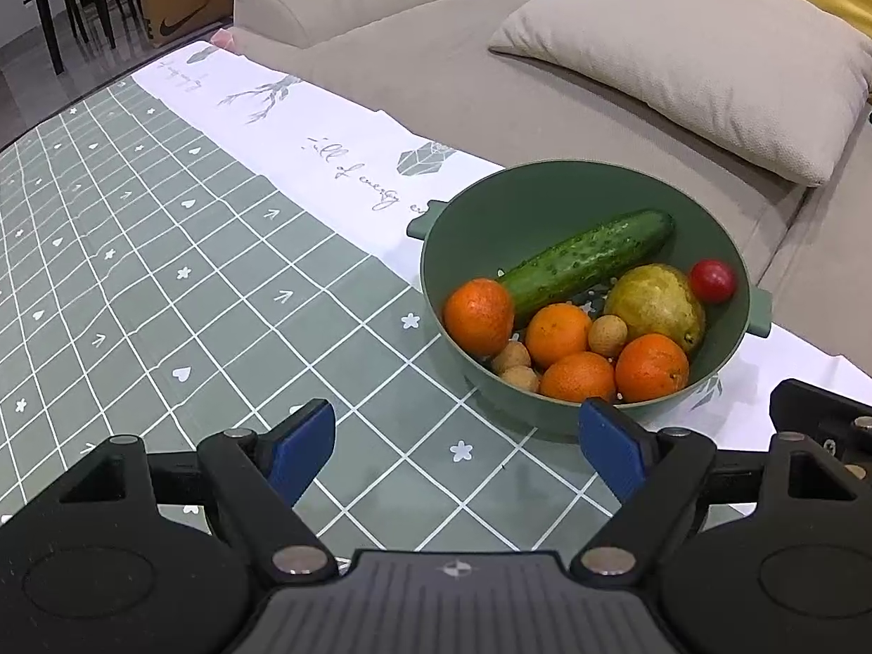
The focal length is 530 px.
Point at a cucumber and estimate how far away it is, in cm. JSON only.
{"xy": [595, 255], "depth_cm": 33.0}
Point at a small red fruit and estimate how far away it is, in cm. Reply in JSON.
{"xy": [712, 278], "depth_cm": 28.9}
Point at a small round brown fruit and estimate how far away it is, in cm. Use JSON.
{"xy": [611, 332], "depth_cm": 29.8}
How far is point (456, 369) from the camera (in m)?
0.345
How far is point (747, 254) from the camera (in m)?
0.423
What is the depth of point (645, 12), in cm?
53.1
